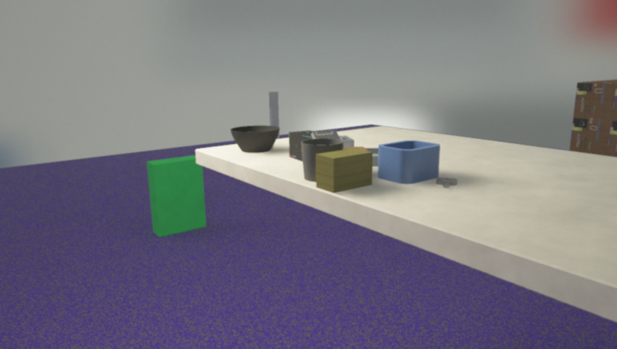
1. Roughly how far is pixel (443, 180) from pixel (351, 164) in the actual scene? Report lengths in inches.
5.3 inches
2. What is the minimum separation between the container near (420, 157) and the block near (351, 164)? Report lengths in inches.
1.3 inches
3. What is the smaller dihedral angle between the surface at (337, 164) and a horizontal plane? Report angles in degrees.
90 degrees
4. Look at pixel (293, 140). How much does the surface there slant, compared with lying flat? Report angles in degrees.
90 degrees
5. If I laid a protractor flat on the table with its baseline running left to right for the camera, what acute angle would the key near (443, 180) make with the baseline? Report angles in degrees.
71 degrees
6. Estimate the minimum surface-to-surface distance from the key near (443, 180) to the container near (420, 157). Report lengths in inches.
0.4 inches
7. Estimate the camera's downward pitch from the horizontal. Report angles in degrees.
13 degrees
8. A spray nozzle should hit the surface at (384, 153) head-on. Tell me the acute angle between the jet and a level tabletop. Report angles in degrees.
0 degrees
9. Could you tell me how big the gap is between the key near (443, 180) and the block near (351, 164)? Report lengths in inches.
3.4 inches
